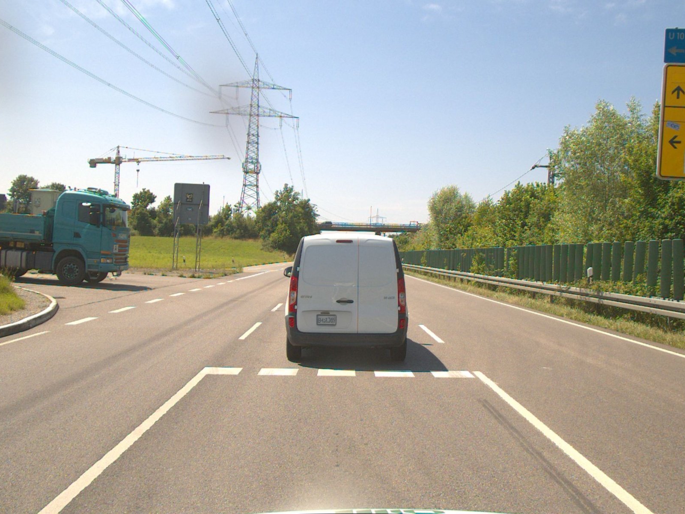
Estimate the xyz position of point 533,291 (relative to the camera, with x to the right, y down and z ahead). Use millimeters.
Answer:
(6723, 1151, 24277)

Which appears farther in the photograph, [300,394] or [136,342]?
[136,342]

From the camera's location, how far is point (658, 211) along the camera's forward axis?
20.4 metres

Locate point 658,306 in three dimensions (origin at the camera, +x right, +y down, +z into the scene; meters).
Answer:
(6.60, 0.99, 14.35)

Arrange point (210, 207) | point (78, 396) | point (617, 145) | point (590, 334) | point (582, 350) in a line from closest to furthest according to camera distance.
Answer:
point (78, 396) < point (582, 350) < point (590, 334) < point (617, 145) < point (210, 207)

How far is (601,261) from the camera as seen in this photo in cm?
1869

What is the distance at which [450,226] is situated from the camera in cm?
5742

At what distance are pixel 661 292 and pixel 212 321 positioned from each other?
992 cm

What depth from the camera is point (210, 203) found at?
1779 inches

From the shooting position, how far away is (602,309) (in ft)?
59.6

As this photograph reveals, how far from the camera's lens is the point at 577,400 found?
24.8 ft

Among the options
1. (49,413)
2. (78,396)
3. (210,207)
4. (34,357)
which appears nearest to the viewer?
(49,413)

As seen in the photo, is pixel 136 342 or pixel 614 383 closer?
pixel 614 383

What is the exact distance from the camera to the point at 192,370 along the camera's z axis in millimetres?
9125

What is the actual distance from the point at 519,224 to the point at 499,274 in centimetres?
600

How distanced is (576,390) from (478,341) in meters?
4.50

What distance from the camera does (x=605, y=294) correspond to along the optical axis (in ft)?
56.4

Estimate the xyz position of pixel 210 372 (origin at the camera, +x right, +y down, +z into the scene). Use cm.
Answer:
(-169, 140, 886)

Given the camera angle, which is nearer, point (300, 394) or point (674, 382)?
point (300, 394)

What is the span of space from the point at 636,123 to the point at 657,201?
571cm

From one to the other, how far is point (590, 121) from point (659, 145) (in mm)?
12594

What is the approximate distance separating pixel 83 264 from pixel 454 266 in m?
22.4

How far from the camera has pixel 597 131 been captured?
2522cm
